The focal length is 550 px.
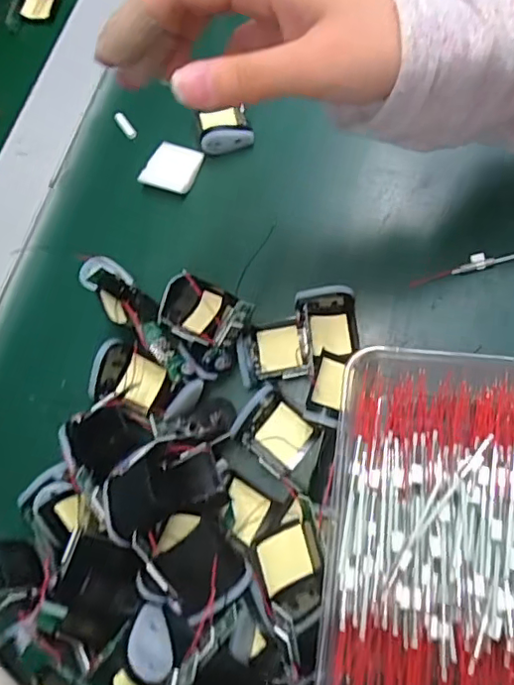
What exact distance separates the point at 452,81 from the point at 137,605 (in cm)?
28.9

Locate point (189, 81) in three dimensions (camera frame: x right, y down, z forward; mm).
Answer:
(-22, -95, 188)

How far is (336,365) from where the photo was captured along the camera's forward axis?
1.062 feet

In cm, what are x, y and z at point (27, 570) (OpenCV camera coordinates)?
(-11.4, 11.3, 33.6)

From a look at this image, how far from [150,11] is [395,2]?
9.0 centimetres

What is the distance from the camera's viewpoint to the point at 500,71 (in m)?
0.20

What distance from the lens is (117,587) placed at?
312mm

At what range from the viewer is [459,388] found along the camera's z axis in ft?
0.93

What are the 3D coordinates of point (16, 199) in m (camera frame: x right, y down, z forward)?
(-0.169, -0.112, 0.418)

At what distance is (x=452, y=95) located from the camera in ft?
0.66

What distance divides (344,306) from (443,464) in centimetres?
11.1

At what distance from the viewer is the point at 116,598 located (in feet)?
1.02

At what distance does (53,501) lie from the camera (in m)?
0.33

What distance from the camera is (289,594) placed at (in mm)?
296

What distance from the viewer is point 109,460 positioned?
328mm
